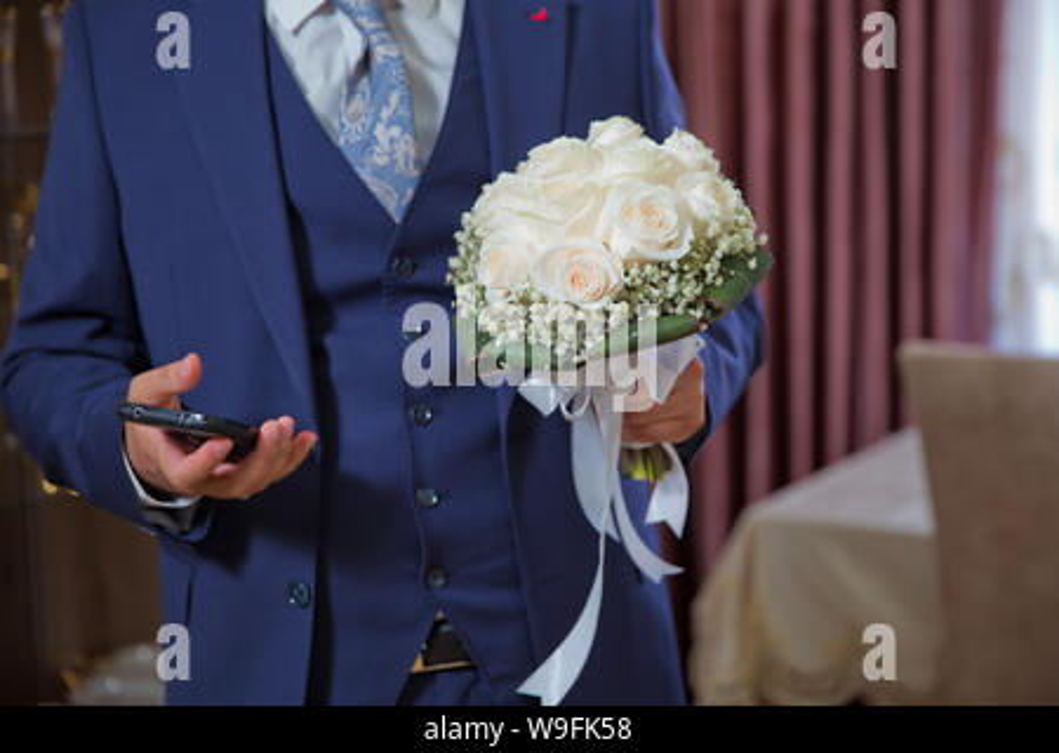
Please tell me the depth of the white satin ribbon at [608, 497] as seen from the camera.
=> 157.0 centimetres
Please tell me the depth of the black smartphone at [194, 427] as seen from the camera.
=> 138.3 centimetres
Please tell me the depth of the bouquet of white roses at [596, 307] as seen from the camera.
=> 139.8 centimetres
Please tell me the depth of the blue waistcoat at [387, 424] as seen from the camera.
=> 157.6 centimetres
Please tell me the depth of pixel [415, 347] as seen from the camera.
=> 157.3 centimetres
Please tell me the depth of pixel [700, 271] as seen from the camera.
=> 144.2 centimetres
